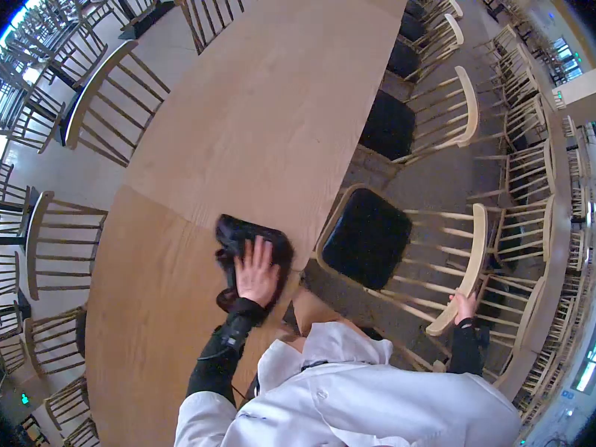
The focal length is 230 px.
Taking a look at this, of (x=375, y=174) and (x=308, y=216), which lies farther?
(x=375, y=174)

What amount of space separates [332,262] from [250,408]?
74.5 cm

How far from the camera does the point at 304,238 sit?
58.2 centimetres

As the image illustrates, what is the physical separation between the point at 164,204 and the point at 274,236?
32.3 centimetres

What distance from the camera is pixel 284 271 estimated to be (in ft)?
1.879

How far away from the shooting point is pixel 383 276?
0.936 m

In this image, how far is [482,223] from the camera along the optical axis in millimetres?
560

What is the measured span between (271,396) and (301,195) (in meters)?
0.466

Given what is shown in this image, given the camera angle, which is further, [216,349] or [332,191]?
[332,191]

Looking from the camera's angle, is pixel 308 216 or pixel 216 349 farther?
pixel 308 216

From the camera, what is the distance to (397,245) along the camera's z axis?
94.5 centimetres

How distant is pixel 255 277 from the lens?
54.2 cm

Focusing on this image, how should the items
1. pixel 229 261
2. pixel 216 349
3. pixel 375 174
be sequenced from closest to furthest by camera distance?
pixel 216 349, pixel 229 261, pixel 375 174

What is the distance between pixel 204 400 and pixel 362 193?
3.014ft

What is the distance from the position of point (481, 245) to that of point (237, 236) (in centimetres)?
73.8

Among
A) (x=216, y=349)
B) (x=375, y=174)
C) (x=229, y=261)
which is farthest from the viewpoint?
(x=375, y=174)

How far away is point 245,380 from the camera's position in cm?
53.0

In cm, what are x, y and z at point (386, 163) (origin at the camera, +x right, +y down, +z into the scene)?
(41.3, -27.8, 98.5)

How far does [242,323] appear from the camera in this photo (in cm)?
41.9

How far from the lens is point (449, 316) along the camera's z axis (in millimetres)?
530

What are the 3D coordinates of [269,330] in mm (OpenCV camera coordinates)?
(-76, 290, 573)

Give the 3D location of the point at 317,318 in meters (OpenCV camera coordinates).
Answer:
(0.071, 0.346, 0.784)

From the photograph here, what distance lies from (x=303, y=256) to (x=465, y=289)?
20.49 inches
